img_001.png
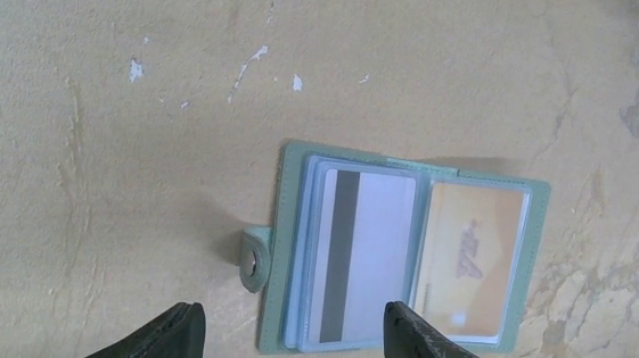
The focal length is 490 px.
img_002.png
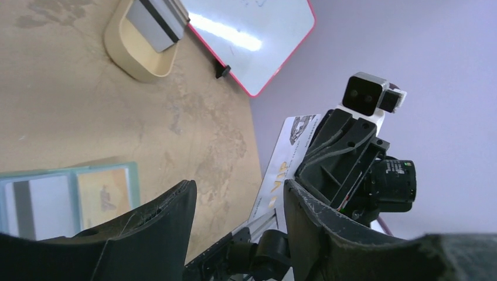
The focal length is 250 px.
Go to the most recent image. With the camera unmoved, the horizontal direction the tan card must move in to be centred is right.
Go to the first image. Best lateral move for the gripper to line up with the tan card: right.
